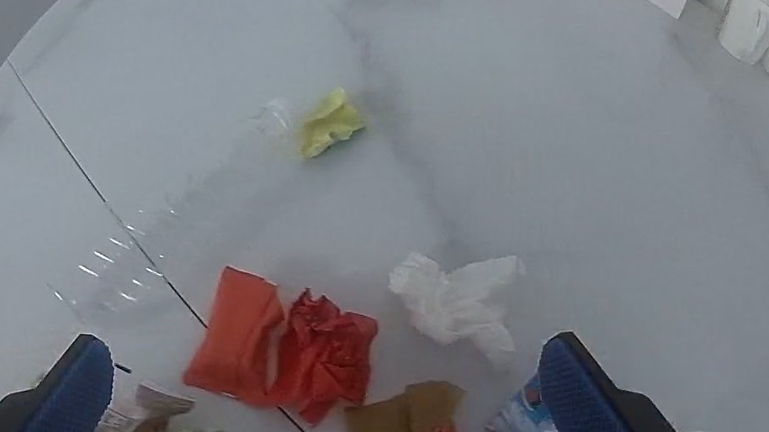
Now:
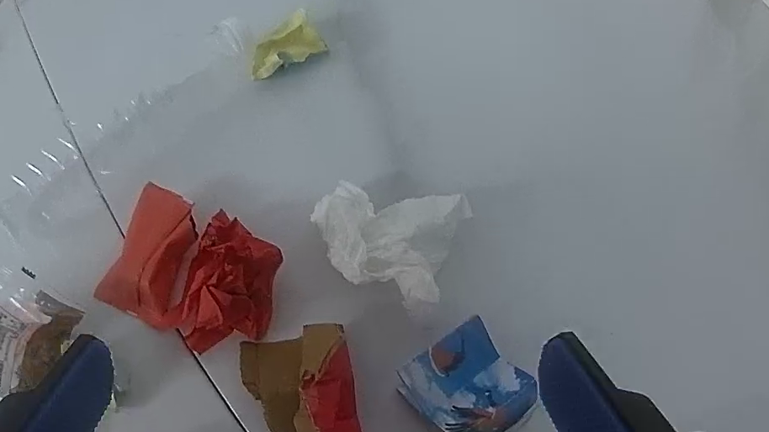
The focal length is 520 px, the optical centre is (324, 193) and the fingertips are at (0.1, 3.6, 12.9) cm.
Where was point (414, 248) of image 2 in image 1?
[488, 307]
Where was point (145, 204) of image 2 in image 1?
[228, 288]
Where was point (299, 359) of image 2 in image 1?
[407, 416]
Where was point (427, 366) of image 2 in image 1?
[521, 404]
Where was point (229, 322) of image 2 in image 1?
[342, 392]
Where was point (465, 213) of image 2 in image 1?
[520, 271]
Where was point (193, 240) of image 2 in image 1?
[280, 320]
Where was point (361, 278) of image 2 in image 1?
[448, 338]
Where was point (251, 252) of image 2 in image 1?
[357, 327]
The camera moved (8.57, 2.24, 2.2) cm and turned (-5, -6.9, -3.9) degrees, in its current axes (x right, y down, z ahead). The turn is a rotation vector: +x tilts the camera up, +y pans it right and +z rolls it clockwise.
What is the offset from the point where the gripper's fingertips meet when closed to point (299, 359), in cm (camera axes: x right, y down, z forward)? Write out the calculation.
In image 1: (407, 416)
Lens distortion: large, but it has little effect on this depth
Without the rotation = (407, 416) rotated by (5, 6.9, 3.9) degrees = (455, 376)
Parallax in x = 455 − 299 = 156 px
Pixels from centre = 455 − 324 = 131 px
Depth = (focal length × move right − pixels from centre × move ahead) ÷ parallax = (520 × 8.57 − 131 × 2.2) ÷ 156 = (4456.4 − 288.2) ÷ 156 = 4168.2 ÷ 156 = 26.7 cm
Right of the camera ≈ -1.4 cm
Down from the camera ≈ 8.8 cm
Offset = (right, down, depth) − fingertips = (-1.4, 8.8, 26.7) − (0.1, 3.6, 12.9) = (-1.5, 5.2, 13.8) cm
Is that point where the fingertips would close? no
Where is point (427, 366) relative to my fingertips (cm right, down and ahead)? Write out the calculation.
In image 1: (521, 404)
Lens distortion: too large to triangulate
Depth ≈ 23.0 cm
Right of the camera ≈ 4.8 cm
Down from the camera ≈ 8.1 cm
Offset = (right, down, depth) − fingertips = (4.8, 8.1, 23.0) − (0.1, 3.6, 12.9) = (4.7, 4.5, 10.1) cm
Is that point where the fingertips would close? no
